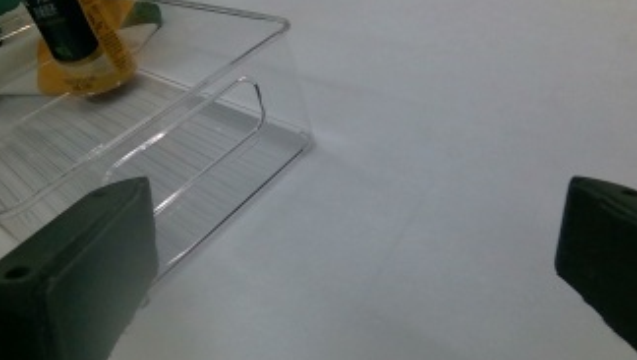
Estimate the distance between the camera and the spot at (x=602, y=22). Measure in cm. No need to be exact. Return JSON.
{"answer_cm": 29}

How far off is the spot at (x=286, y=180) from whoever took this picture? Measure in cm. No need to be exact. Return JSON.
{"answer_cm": 24}

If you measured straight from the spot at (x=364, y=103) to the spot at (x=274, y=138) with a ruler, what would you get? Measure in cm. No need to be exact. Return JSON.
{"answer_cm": 6}

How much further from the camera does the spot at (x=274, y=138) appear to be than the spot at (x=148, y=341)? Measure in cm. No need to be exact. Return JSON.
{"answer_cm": 8}

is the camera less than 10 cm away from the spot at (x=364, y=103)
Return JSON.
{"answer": false}

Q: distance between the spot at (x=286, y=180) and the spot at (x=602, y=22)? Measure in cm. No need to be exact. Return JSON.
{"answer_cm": 25}

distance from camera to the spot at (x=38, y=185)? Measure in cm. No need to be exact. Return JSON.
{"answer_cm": 28}

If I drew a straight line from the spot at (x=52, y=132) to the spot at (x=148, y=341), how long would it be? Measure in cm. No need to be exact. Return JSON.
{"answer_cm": 23}

